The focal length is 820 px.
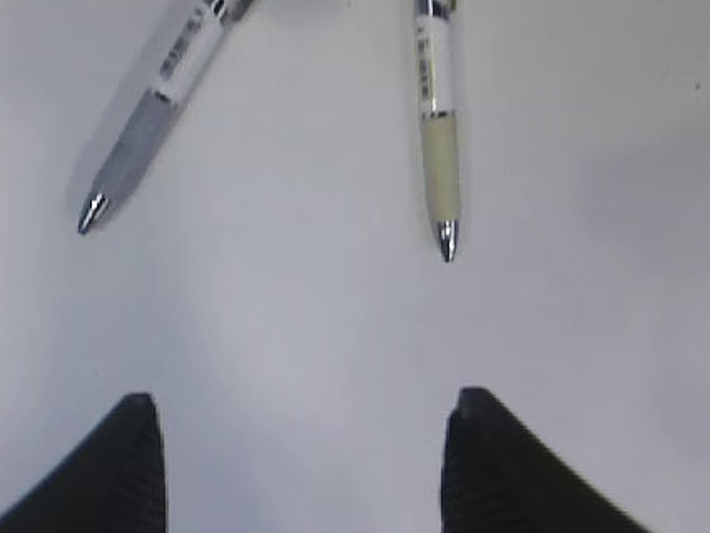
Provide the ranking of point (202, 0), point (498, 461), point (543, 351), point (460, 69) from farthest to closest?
point (543, 351)
point (460, 69)
point (202, 0)
point (498, 461)

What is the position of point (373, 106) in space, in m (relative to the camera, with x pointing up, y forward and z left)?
(0.057, 0.290, -0.006)

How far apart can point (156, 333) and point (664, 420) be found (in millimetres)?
200

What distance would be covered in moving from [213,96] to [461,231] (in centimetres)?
10.3

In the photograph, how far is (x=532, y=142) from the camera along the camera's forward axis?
0.992 feet

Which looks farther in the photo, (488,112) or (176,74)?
(488,112)

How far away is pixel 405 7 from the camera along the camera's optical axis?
28.6 cm

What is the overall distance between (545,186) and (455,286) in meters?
0.05

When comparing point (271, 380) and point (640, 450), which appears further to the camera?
point (640, 450)

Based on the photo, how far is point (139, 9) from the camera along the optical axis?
0.27 meters

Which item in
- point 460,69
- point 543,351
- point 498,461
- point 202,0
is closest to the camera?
point 498,461

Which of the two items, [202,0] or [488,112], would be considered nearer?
[202,0]

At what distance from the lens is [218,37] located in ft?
0.89

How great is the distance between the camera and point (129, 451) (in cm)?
9.8

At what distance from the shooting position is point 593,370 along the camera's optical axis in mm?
324

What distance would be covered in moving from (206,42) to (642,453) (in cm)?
22.9

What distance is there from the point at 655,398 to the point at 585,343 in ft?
0.12

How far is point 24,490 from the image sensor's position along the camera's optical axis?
295 mm

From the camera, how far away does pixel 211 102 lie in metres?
0.28

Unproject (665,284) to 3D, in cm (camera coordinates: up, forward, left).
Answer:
(-0.7, 32.2, -11.8)

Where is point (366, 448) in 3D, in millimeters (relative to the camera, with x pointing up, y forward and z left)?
(-69, 314, -4)

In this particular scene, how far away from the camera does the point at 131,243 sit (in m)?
0.28
